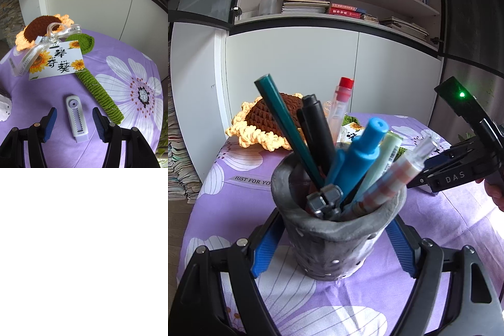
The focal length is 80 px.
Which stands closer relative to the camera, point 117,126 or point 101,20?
point 117,126

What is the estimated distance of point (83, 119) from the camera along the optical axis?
0.375 ft

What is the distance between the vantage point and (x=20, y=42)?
0.530ft

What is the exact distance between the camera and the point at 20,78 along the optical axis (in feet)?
0.491

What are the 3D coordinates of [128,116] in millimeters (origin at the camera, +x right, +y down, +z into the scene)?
(91, 62, 137)

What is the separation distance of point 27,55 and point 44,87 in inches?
2.99

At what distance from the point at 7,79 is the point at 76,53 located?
7.47 inches

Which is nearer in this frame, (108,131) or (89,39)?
(108,131)

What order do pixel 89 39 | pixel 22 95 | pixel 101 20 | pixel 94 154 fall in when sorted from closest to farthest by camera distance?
pixel 94 154
pixel 22 95
pixel 89 39
pixel 101 20

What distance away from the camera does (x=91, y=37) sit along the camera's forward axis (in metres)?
0.198

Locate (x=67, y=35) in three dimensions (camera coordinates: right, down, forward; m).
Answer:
(-0.038, -0.125, 0.176)

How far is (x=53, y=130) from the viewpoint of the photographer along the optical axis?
0.112m

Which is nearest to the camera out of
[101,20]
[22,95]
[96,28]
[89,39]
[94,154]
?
[94,154]

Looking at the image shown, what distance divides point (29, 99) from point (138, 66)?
304 millimetres

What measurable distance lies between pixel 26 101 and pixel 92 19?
20.92 inches

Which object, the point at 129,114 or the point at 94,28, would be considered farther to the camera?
the point at 94,28

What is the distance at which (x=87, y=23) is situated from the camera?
0.415m

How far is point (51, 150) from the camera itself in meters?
0.092

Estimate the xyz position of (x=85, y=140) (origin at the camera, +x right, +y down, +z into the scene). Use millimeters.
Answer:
(5, 85, 101)

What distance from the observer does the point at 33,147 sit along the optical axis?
1.50 inches

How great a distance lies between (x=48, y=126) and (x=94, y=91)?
3.44 inches

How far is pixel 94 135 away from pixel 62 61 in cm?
14.5

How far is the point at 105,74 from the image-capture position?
177 millimetres
